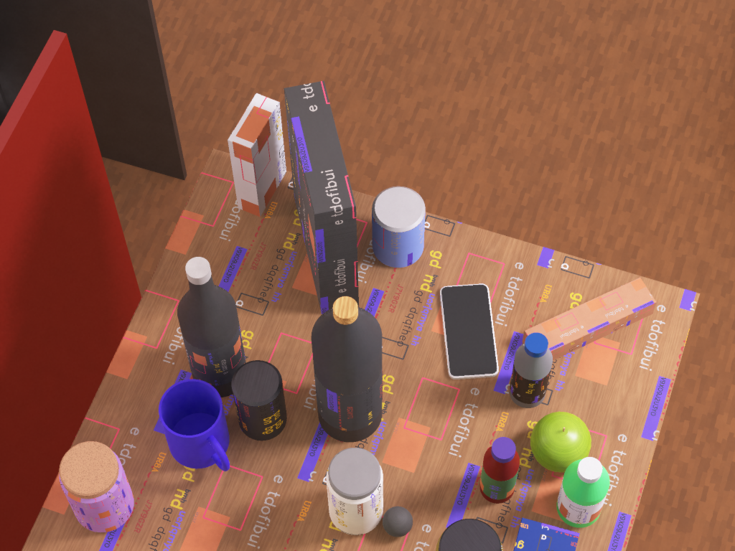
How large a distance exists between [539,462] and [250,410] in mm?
388

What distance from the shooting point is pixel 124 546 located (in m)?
2.100

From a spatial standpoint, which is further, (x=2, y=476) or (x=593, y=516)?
(x=2, y=476)

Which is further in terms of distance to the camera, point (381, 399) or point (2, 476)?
point (2, 476)

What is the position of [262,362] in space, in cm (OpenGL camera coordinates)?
(-13.7, -11.4, -209.0)

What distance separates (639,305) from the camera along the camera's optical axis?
222.1cm

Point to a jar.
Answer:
[355, 491]

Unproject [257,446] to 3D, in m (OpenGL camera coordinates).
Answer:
(-0.149, -0.231, -2.165)

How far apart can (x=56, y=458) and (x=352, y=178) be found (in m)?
0.985

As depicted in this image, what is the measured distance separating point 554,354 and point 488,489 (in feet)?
0.746

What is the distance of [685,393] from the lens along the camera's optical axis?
10.495ft

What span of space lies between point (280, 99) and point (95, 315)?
3.117 feet

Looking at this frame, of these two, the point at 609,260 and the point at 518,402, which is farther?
the point at 609,260

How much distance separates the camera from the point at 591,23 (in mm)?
3641

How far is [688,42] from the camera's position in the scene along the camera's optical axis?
3.612 m

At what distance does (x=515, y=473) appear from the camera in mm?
2054

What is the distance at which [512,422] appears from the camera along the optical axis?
2.179 meters

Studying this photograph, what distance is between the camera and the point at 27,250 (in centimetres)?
238.1
